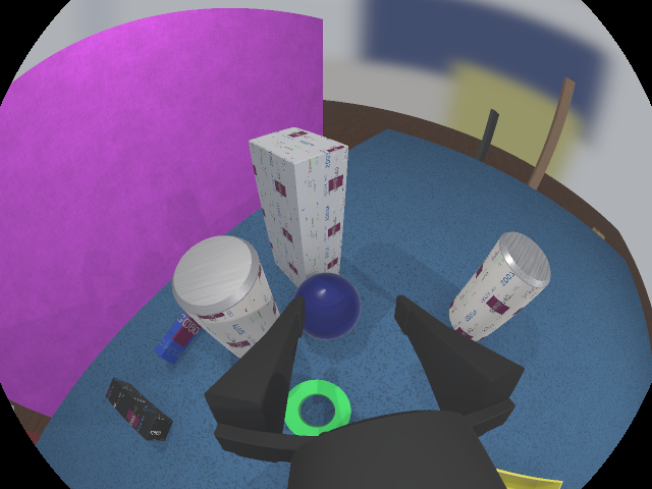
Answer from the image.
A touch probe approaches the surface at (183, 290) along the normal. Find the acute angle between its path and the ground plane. Around 89°
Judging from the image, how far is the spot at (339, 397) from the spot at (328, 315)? Around 0.077m
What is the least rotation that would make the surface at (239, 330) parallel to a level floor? Around 90°
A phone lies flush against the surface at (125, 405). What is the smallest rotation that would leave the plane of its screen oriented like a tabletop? Around 0°
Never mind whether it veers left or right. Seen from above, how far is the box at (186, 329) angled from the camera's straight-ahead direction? Around 26°
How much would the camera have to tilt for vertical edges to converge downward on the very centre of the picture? Around 43°
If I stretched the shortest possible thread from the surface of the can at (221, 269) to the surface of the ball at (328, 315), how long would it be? Around 0.013m
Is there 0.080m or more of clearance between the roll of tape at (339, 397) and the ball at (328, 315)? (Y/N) N
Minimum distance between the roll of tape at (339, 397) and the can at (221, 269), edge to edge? Around 0.041m
